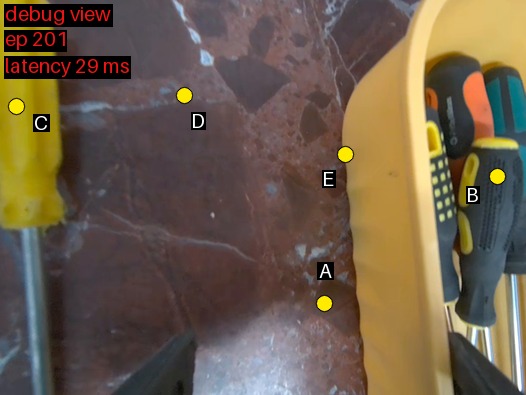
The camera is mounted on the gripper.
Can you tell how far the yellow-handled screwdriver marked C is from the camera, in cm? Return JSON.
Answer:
{"value_cm": 9.8}
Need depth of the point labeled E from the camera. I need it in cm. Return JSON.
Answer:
{"value_cm": 13.3}
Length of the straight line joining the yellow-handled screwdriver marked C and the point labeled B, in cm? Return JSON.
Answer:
{"value_cm": 17.4}
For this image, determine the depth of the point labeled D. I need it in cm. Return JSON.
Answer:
{"value_cm": 12.5}
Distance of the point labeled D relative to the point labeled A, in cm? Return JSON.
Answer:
{"value_cm": 10.6}
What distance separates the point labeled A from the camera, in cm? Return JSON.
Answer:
{"value_cm": 13.7}
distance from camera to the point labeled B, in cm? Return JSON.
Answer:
{"value_cm": 11.0}
